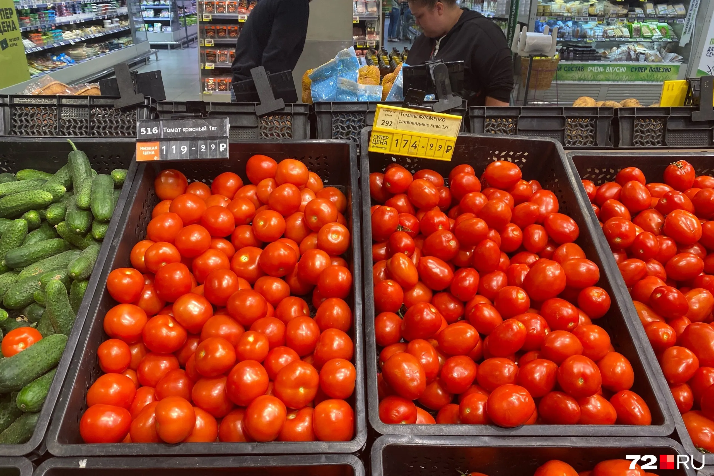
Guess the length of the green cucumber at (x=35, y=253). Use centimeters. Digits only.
11.7
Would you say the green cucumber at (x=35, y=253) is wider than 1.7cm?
Yep.
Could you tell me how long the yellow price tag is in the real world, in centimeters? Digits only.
16.3
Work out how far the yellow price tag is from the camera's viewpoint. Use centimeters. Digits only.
98.9
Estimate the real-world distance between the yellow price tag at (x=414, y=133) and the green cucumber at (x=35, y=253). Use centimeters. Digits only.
72.4
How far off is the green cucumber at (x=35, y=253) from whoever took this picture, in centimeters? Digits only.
92.6
